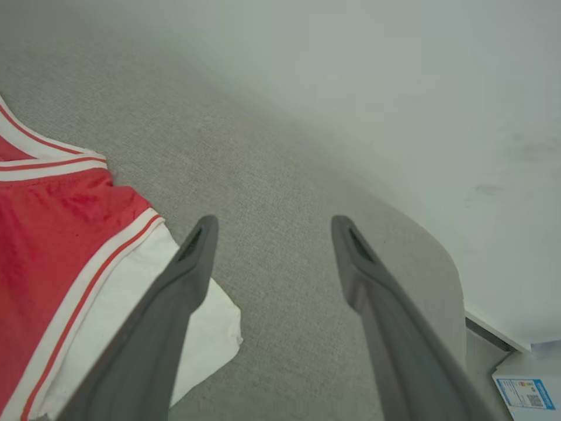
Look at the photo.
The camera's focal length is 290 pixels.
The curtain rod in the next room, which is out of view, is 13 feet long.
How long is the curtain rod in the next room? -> 13 feet
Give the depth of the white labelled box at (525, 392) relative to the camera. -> I'd estimate 28.8 inches.
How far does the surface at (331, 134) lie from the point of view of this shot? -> The depth is 21.5 inches.
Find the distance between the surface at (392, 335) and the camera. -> It's roughly 2.6 inches from the lens.
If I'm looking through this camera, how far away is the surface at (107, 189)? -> 9.1 inches, roughly.
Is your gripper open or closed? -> It is open.
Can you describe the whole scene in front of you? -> You are looking at a grey fabric-covered surface with a rounded edge, next to a plain pale wall. A red and white garment with striped trim lies on the left, partly out of view. Your two dark gripper fingers reach in from the bottom, and a white object with a blue and white label is at the lower right.
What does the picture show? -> A red and white garment with striped trim lies on a grey fabric surface beside a pale wall, with two dark gripper fingers in the foreground.
